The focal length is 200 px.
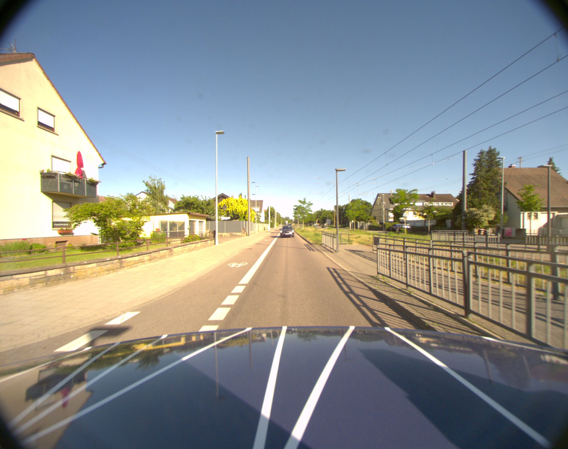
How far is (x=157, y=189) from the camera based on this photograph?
131 ft

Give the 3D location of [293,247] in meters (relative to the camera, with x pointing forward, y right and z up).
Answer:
(15.19, 0.61, -1.55)

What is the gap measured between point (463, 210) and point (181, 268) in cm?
3367

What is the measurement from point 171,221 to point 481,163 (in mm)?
38674

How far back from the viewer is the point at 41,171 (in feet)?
38.0

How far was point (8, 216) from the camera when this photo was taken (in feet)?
33.3

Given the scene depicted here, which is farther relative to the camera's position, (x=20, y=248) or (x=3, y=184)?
(x=3, y=184)

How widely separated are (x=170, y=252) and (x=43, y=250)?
263 inches

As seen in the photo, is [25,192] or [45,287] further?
[25,192]

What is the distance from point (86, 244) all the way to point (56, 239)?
6.96 ft

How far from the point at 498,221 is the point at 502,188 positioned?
5.12 meters

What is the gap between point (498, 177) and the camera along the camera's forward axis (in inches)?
1008

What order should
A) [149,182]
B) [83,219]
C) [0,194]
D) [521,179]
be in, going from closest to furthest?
[83,219]
[0,194]
[521,179]
[149,182]

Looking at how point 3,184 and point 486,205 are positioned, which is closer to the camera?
point 3,184

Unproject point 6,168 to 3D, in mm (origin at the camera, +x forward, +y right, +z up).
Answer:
(10089, -14076, 2930)

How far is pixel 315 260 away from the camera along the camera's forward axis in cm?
951

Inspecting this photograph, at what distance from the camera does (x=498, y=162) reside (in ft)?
83.9

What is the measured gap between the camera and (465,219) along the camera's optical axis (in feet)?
83.3

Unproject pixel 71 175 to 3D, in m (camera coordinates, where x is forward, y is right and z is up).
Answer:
(12.16, -13.01, 3.14)

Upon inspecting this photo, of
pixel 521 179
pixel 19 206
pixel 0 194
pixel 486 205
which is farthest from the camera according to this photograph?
pixel 521 179

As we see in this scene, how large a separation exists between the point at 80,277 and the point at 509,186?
40770 millimetres

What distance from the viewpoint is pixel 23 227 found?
10.8 meters

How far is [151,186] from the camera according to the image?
4041 centimetres
